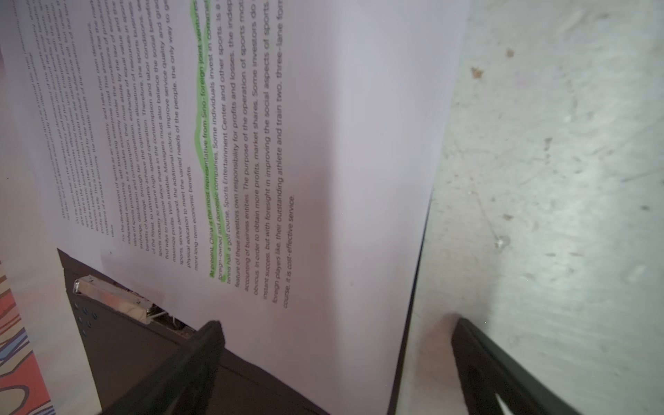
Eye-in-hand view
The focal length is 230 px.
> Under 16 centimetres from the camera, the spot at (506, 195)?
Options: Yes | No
Yes
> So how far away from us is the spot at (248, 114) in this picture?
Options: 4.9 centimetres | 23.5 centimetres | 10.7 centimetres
10.7 centimetres
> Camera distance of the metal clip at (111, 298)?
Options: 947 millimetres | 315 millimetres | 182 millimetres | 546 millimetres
182 millimetres
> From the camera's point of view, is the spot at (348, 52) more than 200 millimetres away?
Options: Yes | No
No
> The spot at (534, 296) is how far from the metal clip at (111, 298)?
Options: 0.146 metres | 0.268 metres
0.268 metres
